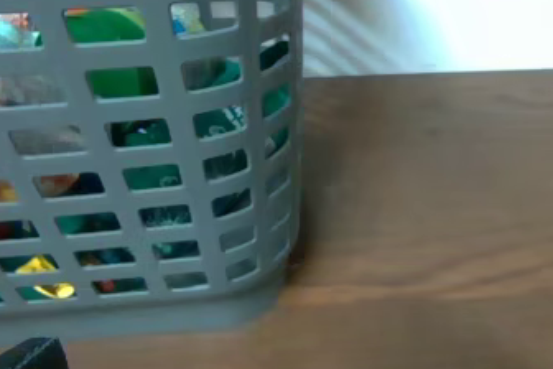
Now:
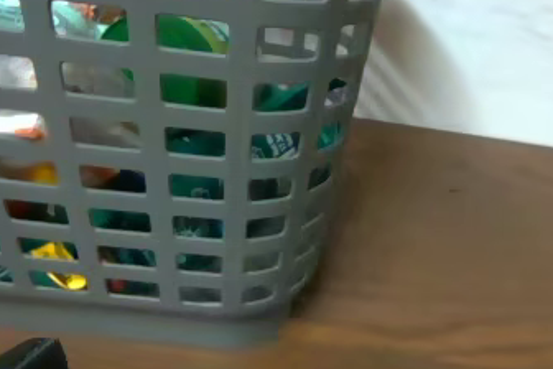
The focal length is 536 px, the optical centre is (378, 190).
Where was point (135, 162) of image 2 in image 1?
[86, 164]
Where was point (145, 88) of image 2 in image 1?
[73, 88]
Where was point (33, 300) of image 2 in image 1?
[29, 314]
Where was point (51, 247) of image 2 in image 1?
[36, 262]
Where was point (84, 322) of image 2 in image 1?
[83, 325]
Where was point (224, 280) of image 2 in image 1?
[205, 262]
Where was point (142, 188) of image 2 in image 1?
[100, 188]
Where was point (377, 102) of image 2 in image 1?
[344, 57]
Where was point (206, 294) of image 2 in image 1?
[193, 278]
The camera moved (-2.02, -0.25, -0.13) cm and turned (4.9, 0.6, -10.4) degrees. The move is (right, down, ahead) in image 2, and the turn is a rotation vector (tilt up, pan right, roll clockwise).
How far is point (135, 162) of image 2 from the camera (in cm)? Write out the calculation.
In image 1: (86, 164)
Lens distortion: small
Without the rotation = (86, 164) rotated by (-4.9, -0.6, 10.4) degrees = (85, 157)
Disparity in x = 85 - 135 = -50 px
Pixels from centre = 85 - 378 = -293 px
Depth = (focal length * move right - pixels from centre * move ahead) / disparity = (536 * (-2.02) - (-293) * (-0.13)) / (-50) = (-1082.72 - 38.09) / (-50) = -1120.81 / (-50) = 22.4 cm
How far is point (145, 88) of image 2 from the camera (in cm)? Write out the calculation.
In image 1: (73, 88)
Lens distortion: small
Without the rotation = (73, 88) rotated by (-4.9, -0.6, 10.4) degrees = (90, 81)
Disparity in x = 90 - 145 = -55 px
Pixels from centre = 90 - 378 = -288 px
Depth = (focal length * move right - pixels from centre * move ahead) / disparity = (536 * (-2.02) - (-288) * (-0.13)) / (-55) = (-1082.72 - 37.44) / (-55) = -1120.16 / (-55) = 20.4 cm
